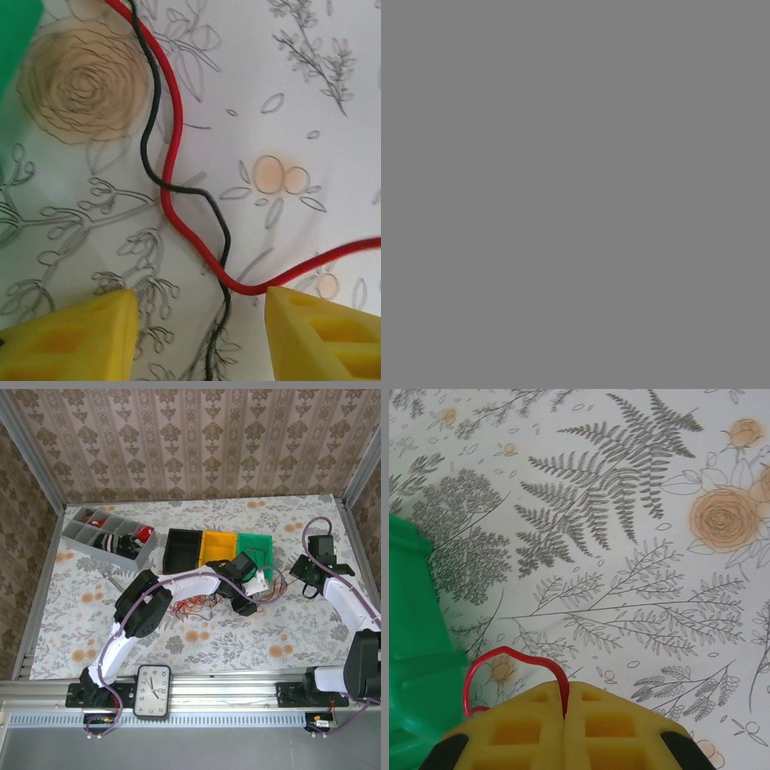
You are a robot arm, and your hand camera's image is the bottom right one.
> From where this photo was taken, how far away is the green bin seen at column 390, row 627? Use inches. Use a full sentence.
The distance between the lens and the green bin seen at column 390, row 627 is 6.2 inches.
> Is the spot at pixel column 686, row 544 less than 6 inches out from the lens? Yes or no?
no
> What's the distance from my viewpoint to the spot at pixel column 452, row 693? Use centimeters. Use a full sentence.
The spot at pixel column 452, row 693 has a depth from the camera of 18.4 centimeters.
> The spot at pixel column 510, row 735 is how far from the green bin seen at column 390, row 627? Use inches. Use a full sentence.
The straight-line distance between the green bin seen at column 390, row 627 and the spot at pixel column 510, row 735 is 4.7 inches.
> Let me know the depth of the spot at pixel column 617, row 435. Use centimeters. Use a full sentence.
In this image, the depth of the spot at pixel column 617, row 435 is roughly 21.7 centimeters.
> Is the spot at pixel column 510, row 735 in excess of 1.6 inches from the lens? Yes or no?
yes
